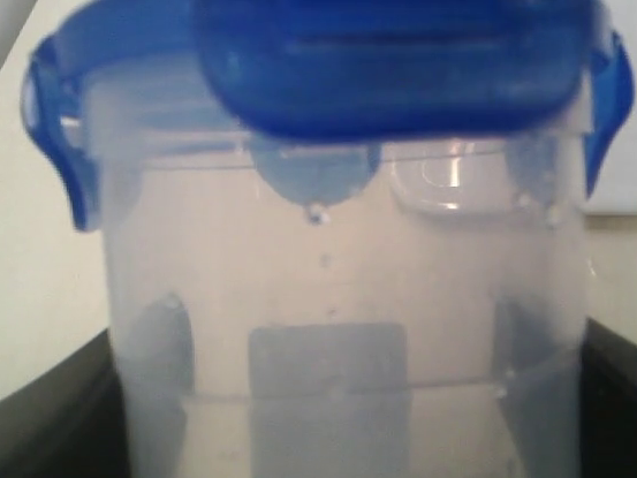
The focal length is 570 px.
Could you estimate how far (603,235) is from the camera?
0.799ft

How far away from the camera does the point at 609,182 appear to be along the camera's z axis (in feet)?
0.823

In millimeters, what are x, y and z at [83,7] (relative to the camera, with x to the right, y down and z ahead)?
(-185, -183, 450)

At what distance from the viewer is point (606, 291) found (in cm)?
23.3

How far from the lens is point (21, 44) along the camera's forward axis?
1.501 ft

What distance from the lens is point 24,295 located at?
0.341 metres

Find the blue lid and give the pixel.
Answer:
[385, 62]

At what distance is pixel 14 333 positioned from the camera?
1.087ft

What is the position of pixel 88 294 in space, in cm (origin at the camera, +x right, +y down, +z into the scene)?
(-12.9, 3.1, 32.7)

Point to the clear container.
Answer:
(339, 248)

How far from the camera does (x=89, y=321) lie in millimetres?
317

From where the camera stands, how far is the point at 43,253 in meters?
0.352
